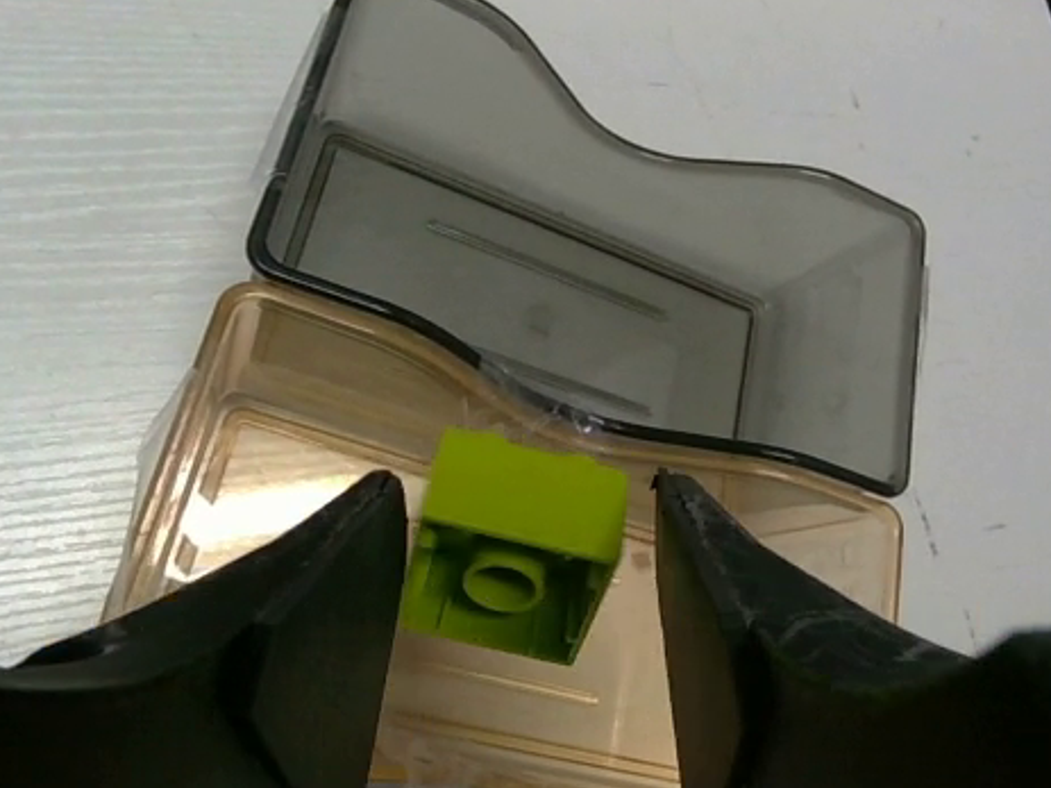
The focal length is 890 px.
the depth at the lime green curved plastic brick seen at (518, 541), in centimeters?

~13.4 cm.

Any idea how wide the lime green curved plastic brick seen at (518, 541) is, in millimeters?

~31 mm.

